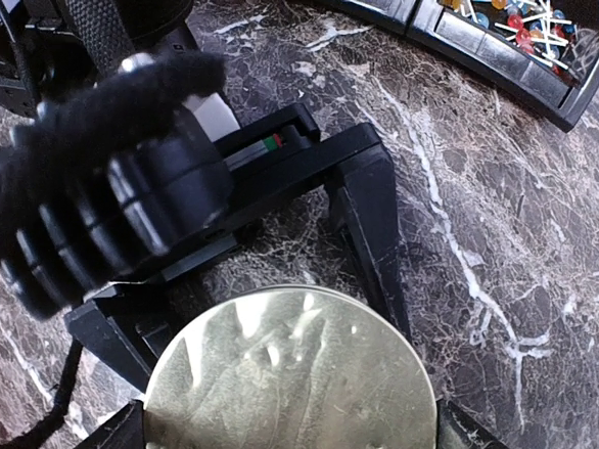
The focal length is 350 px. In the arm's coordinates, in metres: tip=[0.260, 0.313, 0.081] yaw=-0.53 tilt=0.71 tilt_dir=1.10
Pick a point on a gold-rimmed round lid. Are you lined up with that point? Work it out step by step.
Gold-rimmed round lid: pixel (289, 389)
Going straight down, the gripper lands at: (289, 424)
Error right in the image ≈ 0.001 m
Error up in the image ≈ 0.012 m
Image right, in the arm's axes = (cos(yaw), sin(yaw)) = (cos(-0.53), sin(-0.53)) = (0.863, -0.506)
Image up, in the arm's axes = (-sin(yaw), cos(yaw)) = (0.506, 0.863)
Move = error right × image right + error up × image up = 0.001 × (0.863, -0.506) + 0.012 × (0.506, 0.863) = (0.007, 0.010) m
Target = tip + move = (0.260, 0.313) + (0.007, 0.010) = (0.267, 0.323) m
Distance to move = √(0.007² + 0.010²) = 0.012 m
Lined up (within 0.02 m)? 0.012 < 0.02, so yes
